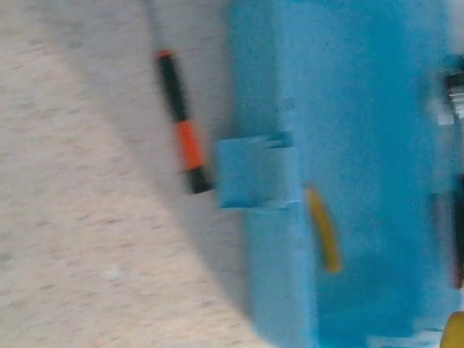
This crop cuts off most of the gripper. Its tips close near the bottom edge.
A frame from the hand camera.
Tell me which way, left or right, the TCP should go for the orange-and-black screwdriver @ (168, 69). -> left
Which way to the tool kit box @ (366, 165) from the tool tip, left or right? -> From what I can see, right.
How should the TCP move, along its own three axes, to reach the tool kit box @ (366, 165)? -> Shift 5.0 inches to the right, 3.8 inches down and 10.8 inches forward.
